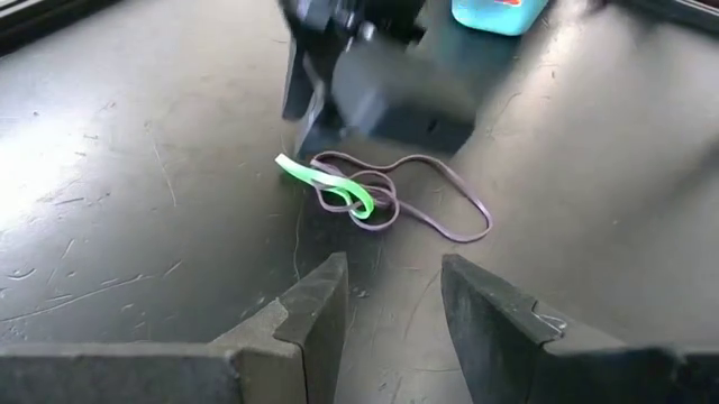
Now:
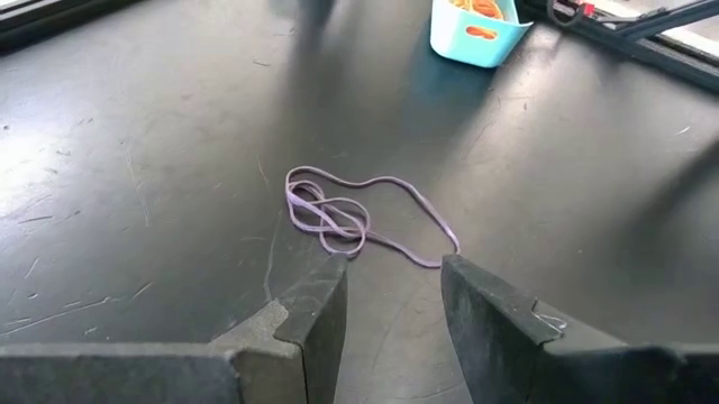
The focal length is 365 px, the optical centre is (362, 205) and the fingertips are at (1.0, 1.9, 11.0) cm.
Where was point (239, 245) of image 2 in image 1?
[266, 222]
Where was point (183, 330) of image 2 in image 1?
[213, 307]
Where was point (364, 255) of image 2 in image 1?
[395, 229]
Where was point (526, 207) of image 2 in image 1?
[557, 180]
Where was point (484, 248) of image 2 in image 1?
[517, 224]
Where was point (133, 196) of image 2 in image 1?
[159, 178]
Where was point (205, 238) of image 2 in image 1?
[231, 217]
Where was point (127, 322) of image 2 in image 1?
[161, 299]
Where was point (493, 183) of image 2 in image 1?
[522, 156]
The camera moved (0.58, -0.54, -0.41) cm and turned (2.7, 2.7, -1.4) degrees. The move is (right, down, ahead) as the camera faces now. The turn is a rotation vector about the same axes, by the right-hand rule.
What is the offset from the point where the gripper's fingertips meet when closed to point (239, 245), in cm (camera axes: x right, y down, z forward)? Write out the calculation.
Match in image 1: (266, 222)
Lens distortion: small
Without the rotation = (266, 222) rotated by (-2.7, -2.7, 1.4) degrees = (246, 237)
Parallax in y = 237 - 245 = -8 px, too small to triangulate
Depth by eye ~ 23.7 cm
Right of the camera = (x - centre x) * depth / focal length = (239 - 362) * 23.7 / 365 = -8.0 cm
Down from the camera = (y - centre y) * depth / focal length = (245 - 205) * 23.7 / 365 = 2.6 cm
From the fingertips = (right, down, depth) - fingertips = (-8.0, 2.6, 23.7) - (1.0, 1.9, 11.0) = (-9.0, 0.7, 12.7) cm
Between the fingers? no
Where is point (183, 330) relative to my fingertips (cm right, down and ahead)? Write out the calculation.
Match in image 1: (213, 307)
Lens distortion: small
Without the rotation = (213, 307) rotated by (-2.7, -2.7, 1.4) degrees = (187, 324)
Parallax in y = 324 - 330 = -6 px, too small to triangulate
Depth by eye ~ 20.2 cm
Right of the camera = (x - centre x) * depth / focal length = (183 - 362) * 20.2 / 365 = -9.9 cm
Down from the camera = (y - centre y) * depth / focal length = (330 - 205) * 20.2 / 365 = 6.9 cm
From the fingertips = (right, down, depth) - fingertips = (-9.9, 6.9, 20.2) - (1.0, 1.9, 11.0) = (-10.9, 5.0, 9.2) cm
Between the fingers? no
